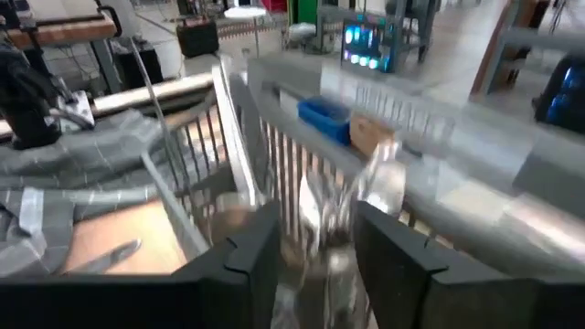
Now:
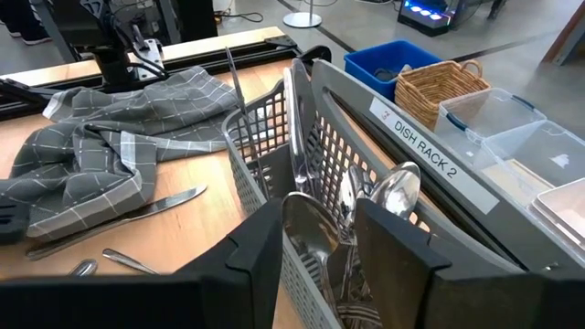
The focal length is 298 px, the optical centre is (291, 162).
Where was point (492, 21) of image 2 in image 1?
[421, 64]
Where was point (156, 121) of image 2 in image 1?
[76, 171]
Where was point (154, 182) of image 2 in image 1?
[67, 245]
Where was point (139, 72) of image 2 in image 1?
[62, 125]
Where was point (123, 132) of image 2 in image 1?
[28, 190]
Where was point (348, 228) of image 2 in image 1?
[319, 255]
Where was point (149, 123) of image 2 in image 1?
[66, 175]
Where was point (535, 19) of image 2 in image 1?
[456, 60]
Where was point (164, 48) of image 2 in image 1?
[96, 100]
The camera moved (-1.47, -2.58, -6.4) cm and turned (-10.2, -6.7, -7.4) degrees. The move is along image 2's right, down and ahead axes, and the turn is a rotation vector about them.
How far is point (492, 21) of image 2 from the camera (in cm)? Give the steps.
Same point in image 1: (421, 64)
Lens distortion: small
With the camera's turn undone = (421, 64) rotated by (10.2, 6.7, 7.4) degrees = (495, 15)
Shift in y = 15 - 21 = -6 px, too small to triangulate
Estimated depth ≈ 307.6 cm
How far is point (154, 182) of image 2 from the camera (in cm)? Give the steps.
Same point in image 1: (67, 245)
Lens distortion: small
With the camera's turn undone = (67, 245) rotated by (10.2, 6.7, 7.4) degrees = (117, 162)
Shift in x = 117 - 154 = -37 px
Pixels from centre = 117 - 291 = -174 px
Depth = (focal length * move right - pixels from centre * move ahead) / shift = (298 * (-1.47) - (-174) * (-6.4)) / (-37) = (-438.06 - 1113.6) / (-37) = -1551.66 / (-37) = 41.9 cm
